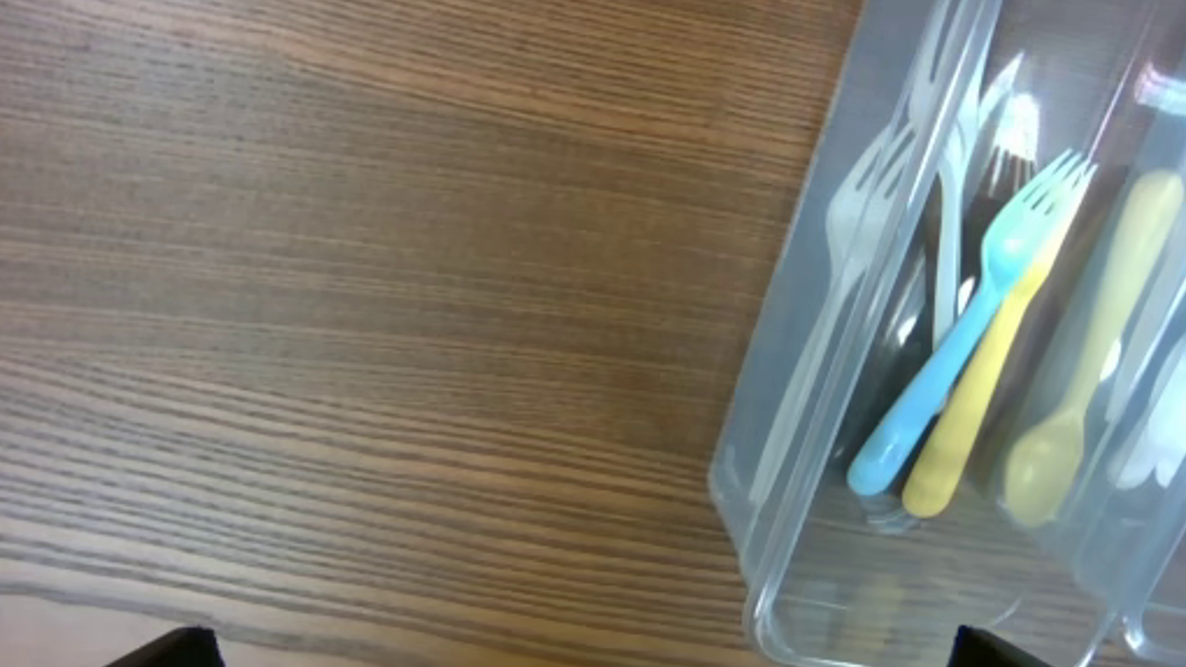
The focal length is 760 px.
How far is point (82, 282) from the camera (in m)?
0.283
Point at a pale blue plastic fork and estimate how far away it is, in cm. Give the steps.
Pixel: (1033, 212)
Edge pixels: (852, 490), (1073, 151)
Span in the image = sqrt((1073 - 852)**2 + (490 - 151)**2) = 405 px
Physical span ~ 16.7 cm
Distance = focal length * physical span / span in the image = 760 * 16.7 / 405 = 31.3 cm
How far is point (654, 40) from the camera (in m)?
0.277
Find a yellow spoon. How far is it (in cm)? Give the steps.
Pixel: (1042, 463)
Edge pixels: (1019, 520), (1165, 171)
Span in the image = sqrt((1165 - 1019)**2 + (520 - 171)**2) = 378 px
Physical span ~ 16.4 cm
Distance = focal length * physical span / span in the image = 760 * 16.4 / 378 = 33.0 cm
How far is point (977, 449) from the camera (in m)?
0.344
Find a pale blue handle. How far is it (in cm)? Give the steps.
Pixel: (889, 447)
Edge pixels: (859, 491), (994, 288)
Span in the image = sqrt((994 - 859)**2 + (491 - 288)**2) = 244 px
Physical span ~ 10.5 cm
Distance = focal length * physical span / span in the image = 760 * 10.5 / 244 = 32.7 cm
